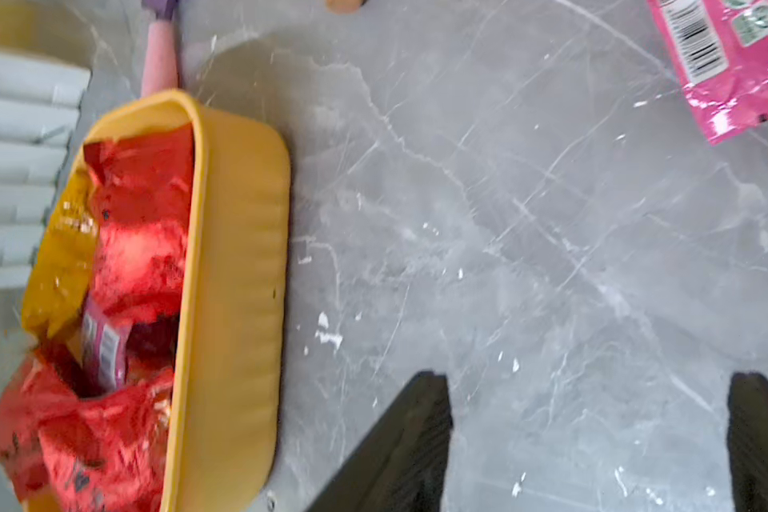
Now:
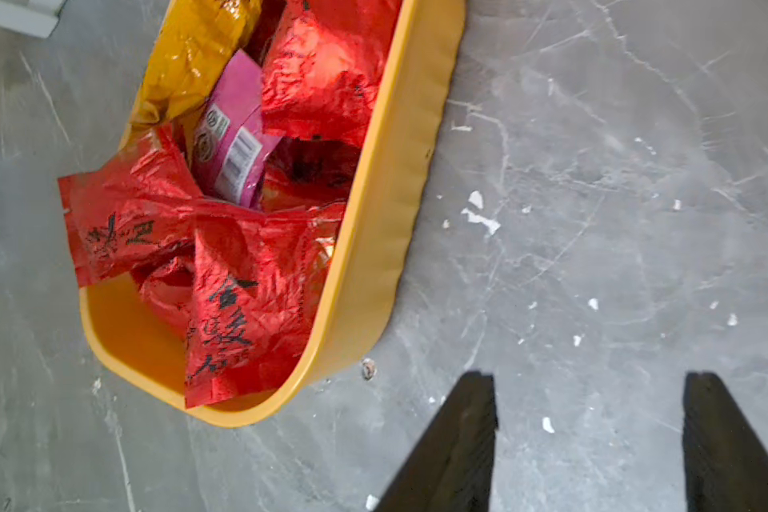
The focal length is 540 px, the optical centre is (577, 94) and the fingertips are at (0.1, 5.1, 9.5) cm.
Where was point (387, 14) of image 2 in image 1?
[181, 196]
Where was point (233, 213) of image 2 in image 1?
[76, 407]
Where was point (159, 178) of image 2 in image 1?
[42, 391]
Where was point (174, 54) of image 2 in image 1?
[43, 283]
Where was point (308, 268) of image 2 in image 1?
[150, 433]
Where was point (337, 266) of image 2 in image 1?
[175, 424]
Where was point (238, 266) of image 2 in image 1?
[85, 451]
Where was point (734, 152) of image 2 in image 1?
[493, 211]
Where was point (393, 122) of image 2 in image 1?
[209, 282]
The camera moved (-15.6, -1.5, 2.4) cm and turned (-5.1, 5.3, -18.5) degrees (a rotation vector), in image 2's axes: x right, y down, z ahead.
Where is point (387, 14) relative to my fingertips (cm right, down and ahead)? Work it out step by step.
Same point in image 1: (181, 196)
Lens distortion: small
With the camera's turn undone = (181, 196) rotated by (5.1, -5.3, 18.5) degrees = (95, 5)
Parallax in x = 95 - 387 = -292 px
Pixels from centre = 95 - 577 = -482 px
Depth = (focal length * move right - pixels from centre * move ahead) / parallax = (540 * (-15.6) - (-482) * 2.4) / (-292) = (-8424 - (-1156.8)) / (-292) = -7267.2 / (-292) = 24.9 cm
Right of the camera ≈ -8.8 cm
Down from the camera ≈ -3.4 cm
From the fingertips = (right, down, depth) - fingertips = (-8.8, -3.4, 24.9) - (0.1, 5.1, 9.5) = (-8.9, -8.5, 15.4) cm
If I closed now, would that point be between the fingertips? no
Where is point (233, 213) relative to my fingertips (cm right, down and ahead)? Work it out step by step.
Same point in image 1: (76, 407)
Lens distortion: small
With the camera's turn undone = (76, 407) rotated by (5.1, -5.3, 18.5) degrees = (-79, 184)
Parallax in x = -79 - 233 = -312 px
Pixels from centre = -79 - 577 = -656 px
Depth = (focal length * move right - pixels from centre * move ahead) / parallax = (540 * (-15.6) - (-656) * 2.4) / (-312) = (-8424 - (-1574.4)) / (-312) = -6849.6 / (-312) = 22.0 cm
Right of the camera ≈ -14.1 cm
Down from the camera ≈ 4.5 cm
From the fingertips = (right, down, depth) - fingertips = (-14.1, 4.5, 22.0) - (0.1, 5.1, 9.5) = (-14.2, -0.6, 12.5) cm
If I closed now, would that point be between the fingertips? no
